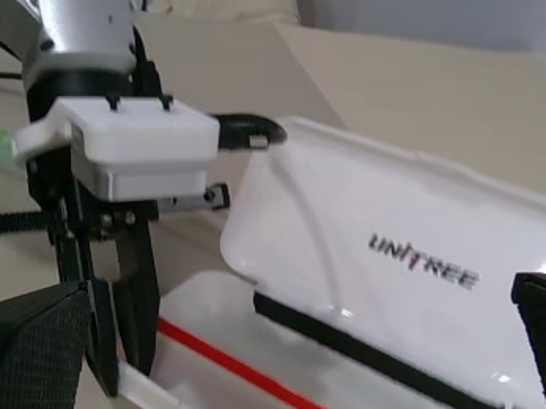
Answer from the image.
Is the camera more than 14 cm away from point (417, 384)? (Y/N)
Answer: Y
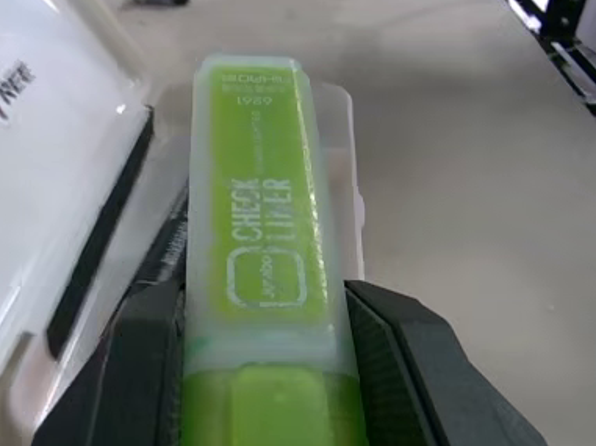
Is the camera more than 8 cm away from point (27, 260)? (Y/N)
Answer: Y
